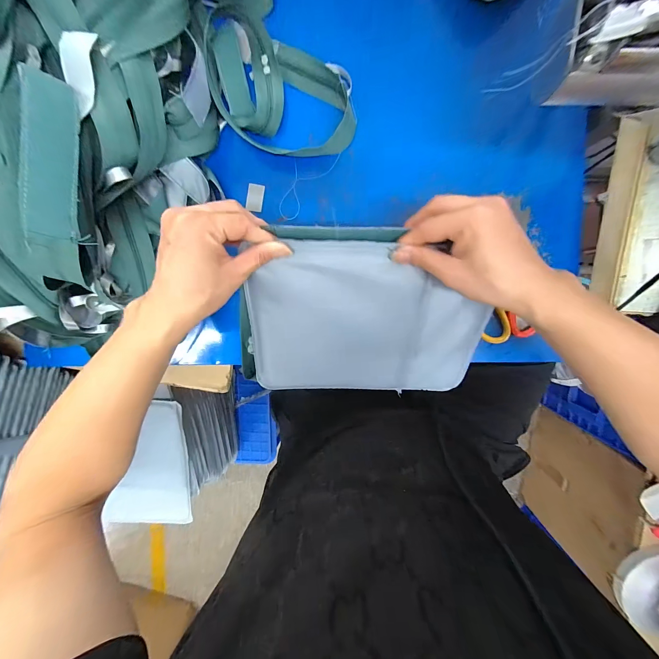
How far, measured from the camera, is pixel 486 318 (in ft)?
1.147

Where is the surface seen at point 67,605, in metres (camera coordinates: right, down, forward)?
(-0.189, 0.198, 0.203)

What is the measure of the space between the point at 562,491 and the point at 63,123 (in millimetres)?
1395

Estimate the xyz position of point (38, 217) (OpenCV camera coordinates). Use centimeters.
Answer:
(-27.4, -10.6, 26.5)

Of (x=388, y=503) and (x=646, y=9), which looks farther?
(x=388, y=503)

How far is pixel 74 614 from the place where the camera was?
20.3 centimetres

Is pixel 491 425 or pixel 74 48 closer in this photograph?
pixel 74 48

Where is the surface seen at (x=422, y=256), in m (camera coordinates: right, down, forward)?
(0.093, -0.073, 0.281)

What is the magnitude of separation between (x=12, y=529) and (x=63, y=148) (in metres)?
0.335

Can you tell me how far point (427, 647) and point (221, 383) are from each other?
0.446 meters

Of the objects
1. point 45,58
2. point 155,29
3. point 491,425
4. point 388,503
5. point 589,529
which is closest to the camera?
point 388,503

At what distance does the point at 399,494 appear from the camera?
0.257 metres

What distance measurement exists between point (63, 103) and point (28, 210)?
109 mm

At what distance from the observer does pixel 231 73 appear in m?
0.393

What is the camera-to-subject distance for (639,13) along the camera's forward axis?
0.152m

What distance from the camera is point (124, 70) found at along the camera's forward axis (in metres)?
0.318

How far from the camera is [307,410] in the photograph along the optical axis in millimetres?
474

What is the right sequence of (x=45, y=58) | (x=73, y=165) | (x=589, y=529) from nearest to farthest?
(x=73, y=165), (x=45, y=58), (x=589, y=529)

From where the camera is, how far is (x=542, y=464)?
1.001 metres

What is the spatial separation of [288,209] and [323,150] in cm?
9.4

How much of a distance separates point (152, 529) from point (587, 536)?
63.68 inches

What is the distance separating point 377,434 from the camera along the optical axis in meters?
0.356

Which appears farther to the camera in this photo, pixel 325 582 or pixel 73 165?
pixel 73 165
